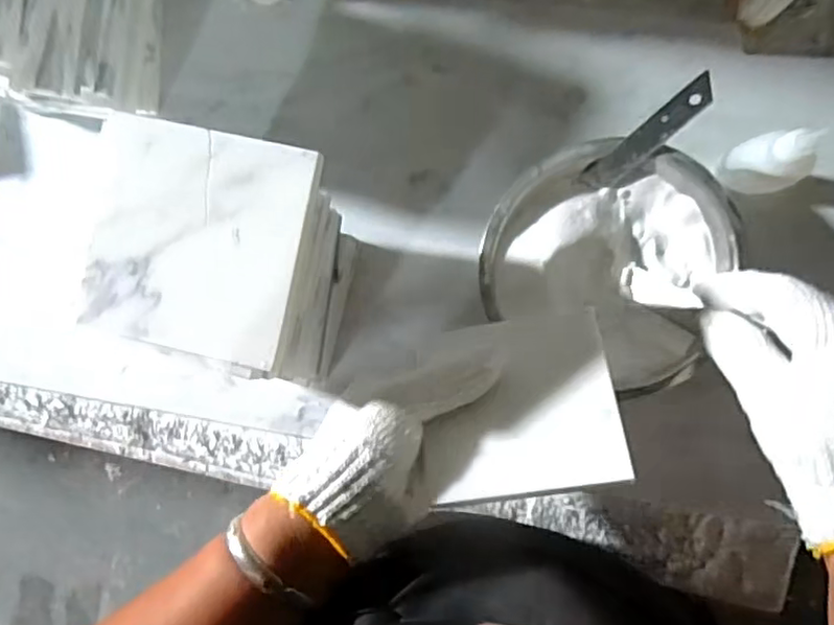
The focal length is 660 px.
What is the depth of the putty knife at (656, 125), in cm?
37.6
